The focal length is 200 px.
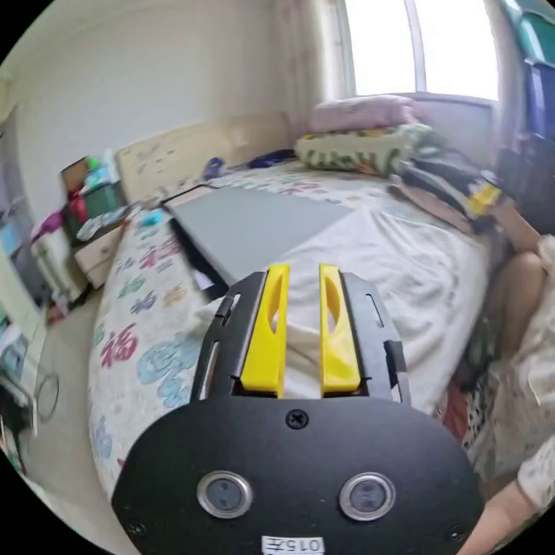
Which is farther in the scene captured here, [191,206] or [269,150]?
[269,150]

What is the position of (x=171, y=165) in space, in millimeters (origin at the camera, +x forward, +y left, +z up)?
(3099, 2009, 1976)

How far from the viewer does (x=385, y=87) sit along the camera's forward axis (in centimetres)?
200.9

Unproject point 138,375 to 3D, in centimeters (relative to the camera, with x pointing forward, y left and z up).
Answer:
(53.1, 45.6, -32.0)

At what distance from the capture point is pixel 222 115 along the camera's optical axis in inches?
121.89

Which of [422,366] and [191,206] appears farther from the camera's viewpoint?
[191,206]

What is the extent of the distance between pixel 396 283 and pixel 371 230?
37.8 cm

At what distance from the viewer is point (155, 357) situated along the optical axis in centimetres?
57.8

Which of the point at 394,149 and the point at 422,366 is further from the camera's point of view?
the point at 394,149

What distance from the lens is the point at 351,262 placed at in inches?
28.51

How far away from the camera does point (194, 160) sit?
10.664ft

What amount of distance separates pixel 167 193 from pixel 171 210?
3.206ft

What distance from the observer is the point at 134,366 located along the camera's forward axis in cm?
56.2

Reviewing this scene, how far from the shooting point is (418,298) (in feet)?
1.71

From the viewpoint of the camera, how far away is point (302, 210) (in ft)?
3.94

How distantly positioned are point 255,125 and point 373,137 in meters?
2.94

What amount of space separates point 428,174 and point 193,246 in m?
1.56

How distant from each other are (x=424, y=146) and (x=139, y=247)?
109.69 inches

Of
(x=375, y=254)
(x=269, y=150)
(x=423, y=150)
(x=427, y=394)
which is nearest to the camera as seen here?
(x=427, y=394)

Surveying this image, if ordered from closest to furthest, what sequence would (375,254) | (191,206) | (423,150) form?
(375,254) < (423,150) < (191,206)

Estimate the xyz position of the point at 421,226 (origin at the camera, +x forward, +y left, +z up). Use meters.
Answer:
(0.825, -0.719, 0.245)

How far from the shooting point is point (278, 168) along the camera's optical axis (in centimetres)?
293.8

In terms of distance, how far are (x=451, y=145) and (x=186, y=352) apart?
2.96 m
